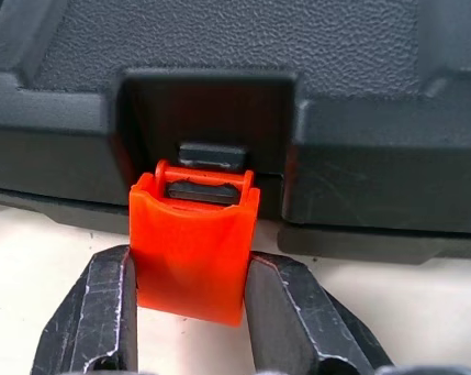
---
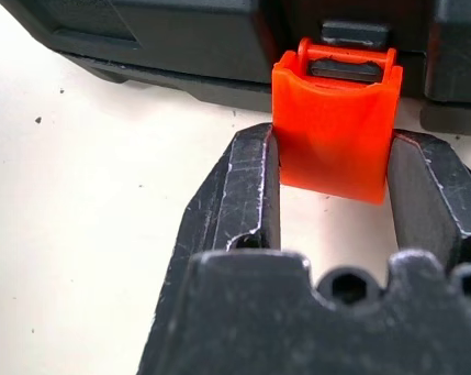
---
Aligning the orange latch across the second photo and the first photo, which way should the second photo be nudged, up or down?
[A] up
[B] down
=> B
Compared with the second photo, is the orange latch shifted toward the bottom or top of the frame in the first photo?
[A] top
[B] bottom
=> B
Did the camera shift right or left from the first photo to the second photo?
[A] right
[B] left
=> B
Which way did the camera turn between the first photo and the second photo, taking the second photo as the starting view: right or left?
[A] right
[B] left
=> A
